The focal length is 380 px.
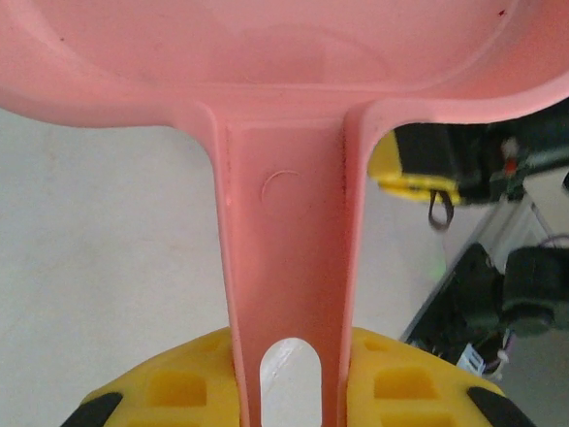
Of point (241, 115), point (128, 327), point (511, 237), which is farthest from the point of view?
point (511, 237)

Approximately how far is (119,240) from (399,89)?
11.04 inches

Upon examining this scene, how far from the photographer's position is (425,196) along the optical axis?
0.913 ft

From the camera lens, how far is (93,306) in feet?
0.962

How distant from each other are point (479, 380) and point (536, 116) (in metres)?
0.215

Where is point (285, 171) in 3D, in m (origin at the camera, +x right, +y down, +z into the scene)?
(0.000, -0.008, 0.069)

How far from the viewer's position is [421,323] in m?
0.458

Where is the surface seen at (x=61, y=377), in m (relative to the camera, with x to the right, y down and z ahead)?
(-0.159, 0.116, 0.272)

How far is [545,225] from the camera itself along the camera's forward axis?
2.238 feet

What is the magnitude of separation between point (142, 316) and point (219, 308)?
0.215ft

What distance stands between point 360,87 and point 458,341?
1.571ft

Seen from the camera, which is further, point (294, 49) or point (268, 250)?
point (294, 49)

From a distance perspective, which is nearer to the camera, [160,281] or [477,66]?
[477,66]

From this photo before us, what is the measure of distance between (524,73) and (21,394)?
0.328m

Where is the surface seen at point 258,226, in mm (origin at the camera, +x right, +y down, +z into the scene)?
(-5, 2, 70)

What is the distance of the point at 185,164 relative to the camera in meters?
0.362

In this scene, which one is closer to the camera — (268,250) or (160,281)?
(268,250)

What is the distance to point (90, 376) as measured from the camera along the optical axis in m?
0.281

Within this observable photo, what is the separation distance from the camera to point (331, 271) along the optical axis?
0.073m

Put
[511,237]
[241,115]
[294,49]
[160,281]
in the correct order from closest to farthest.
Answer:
[241,115]
[294,49]
[160,281]
[511,237]

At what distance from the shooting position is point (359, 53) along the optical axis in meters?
0.094

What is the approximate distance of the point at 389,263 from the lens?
1.512 ft

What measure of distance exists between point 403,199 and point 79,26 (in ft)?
1.527
